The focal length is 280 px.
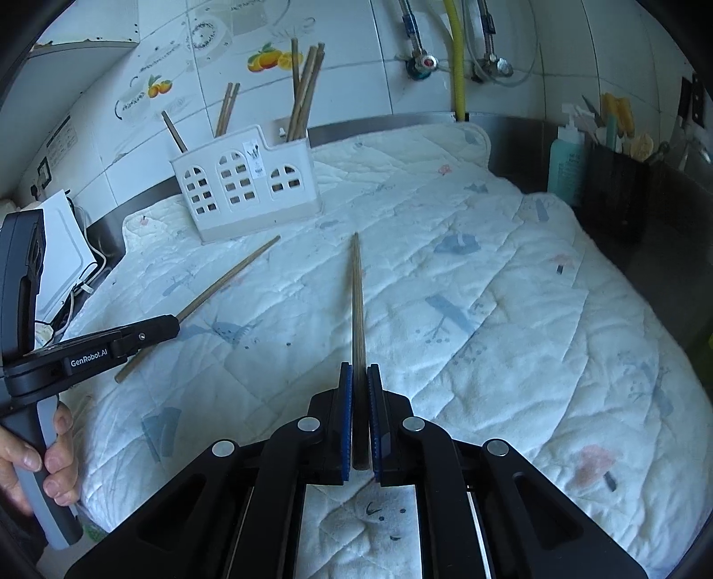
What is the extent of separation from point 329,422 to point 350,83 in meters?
0.499

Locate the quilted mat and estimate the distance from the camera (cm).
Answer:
[468, 290], 18.9 cm

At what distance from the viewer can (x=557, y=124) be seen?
1.094 feet

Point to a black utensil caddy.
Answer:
(617, 196)

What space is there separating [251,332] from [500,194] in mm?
351

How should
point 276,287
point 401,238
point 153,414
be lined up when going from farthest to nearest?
1. point 401,238
2. point 276,287
3. point 153,414

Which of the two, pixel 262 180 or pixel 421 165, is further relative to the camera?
pixel 421 165

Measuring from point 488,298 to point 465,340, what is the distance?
0.044 metres

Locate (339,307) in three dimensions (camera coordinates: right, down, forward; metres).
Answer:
(-0.012, 0.004, 0.199)

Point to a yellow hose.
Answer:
[459,58]

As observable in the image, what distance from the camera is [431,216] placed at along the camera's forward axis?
0.969ft

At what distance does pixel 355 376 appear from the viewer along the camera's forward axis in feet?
0.415

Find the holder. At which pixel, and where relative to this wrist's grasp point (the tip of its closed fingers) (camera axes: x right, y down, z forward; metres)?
[250, 183], offset (-0.137, -0.190, 0.181)

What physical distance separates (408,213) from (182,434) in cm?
31.0

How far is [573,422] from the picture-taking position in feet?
0.320

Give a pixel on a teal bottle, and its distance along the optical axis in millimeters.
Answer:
(564, 165), 278 millimeters

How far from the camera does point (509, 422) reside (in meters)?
0.110

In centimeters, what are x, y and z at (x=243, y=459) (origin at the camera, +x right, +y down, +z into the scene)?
(-3.2, 4.5, 6.5)

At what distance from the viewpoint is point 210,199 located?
320mm

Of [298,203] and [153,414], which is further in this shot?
[298,203]

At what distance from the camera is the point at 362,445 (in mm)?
103

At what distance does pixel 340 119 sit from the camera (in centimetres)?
40.2
